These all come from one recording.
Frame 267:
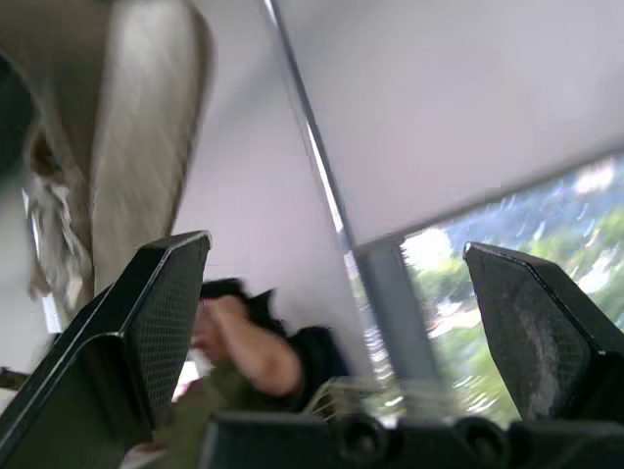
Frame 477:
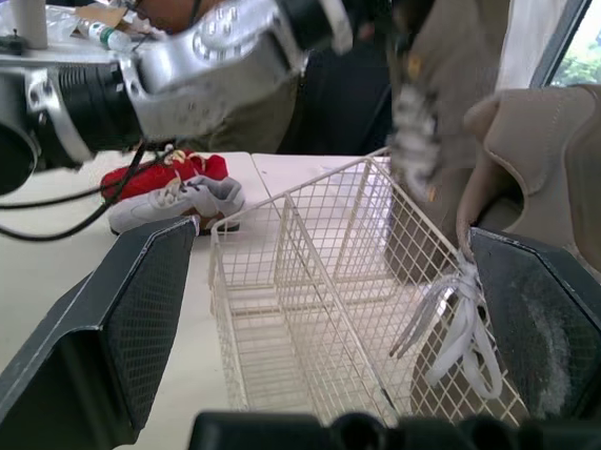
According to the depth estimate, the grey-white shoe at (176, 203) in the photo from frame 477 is 48.3 centimetres from the camera.
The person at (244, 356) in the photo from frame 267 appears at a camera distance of 88.4 centimetres.
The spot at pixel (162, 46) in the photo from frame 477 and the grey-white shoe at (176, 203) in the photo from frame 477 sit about 24.7 centimetres from each other.
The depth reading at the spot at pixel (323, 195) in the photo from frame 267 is 111.2 centimetres.
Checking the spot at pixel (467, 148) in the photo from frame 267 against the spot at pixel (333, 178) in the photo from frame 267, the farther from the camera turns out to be the spot at pixel (333, 178) in the photo from frame 267.
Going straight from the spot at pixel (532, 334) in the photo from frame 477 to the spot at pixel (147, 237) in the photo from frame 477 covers 7.4 centimetres.
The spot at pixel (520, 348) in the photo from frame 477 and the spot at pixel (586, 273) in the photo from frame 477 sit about 1.9 centimetres from each other.
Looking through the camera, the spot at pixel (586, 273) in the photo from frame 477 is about 7.1 centimetres away.
